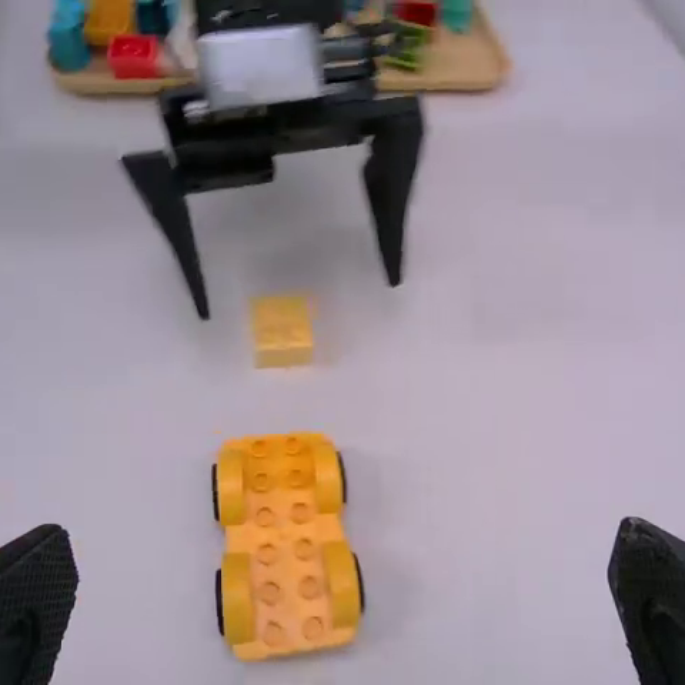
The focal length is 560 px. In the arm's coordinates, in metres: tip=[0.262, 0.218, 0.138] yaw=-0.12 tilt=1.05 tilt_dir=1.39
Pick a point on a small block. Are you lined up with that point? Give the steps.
Small block: at (281, 333)
Spot straight below the gripper: (301, 651)
Offset right in the picture: about -0.016 m
Offset up in the picture: about 0.152 m
Picture right, in the arm's axes = (cos(yaw), sin(yaw)) = (cos(-0.12), sin(-0.12)) = (0.993, -0.120)
Picture up, in the arm's axes = (-sin(yaw), cos(yaw)) = (0.120, 0.993)
Move = offset right * picture right + offset up * picture up = -0.016 * (0.993, -0.120) + 0.152 * (0.120, 0.993) = (0.002, 0.153) m
Goal = tip + move = (0.262, 0.218) + (0.002, 0.153) = (0.264, 0.371) m
Length of the move = sqrt(0.002^2 + 0.153^2) = 0.153 m
Lined up (within 0.02 m)? 0.153 >= 0.02, so no
